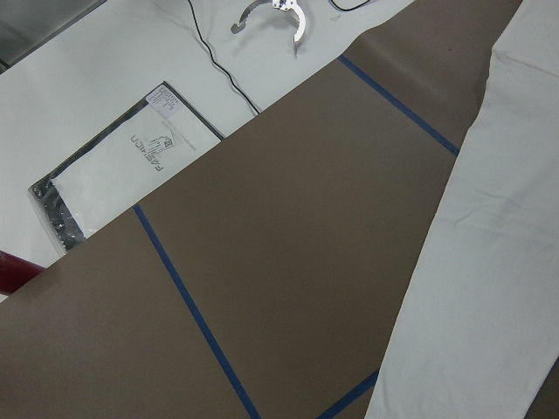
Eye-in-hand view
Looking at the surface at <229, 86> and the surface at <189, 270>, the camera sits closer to the surface at <189, 270>.
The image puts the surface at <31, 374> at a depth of 54.9 cm.
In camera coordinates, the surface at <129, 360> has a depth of 52.6 cm.
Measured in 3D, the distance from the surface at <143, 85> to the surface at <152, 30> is 16.5 cm.
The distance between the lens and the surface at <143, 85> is 88.3 cm.
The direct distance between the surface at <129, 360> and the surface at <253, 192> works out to 27.7 cm.
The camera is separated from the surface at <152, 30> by 95.2 cm.
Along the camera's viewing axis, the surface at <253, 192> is 58.6 cm out.
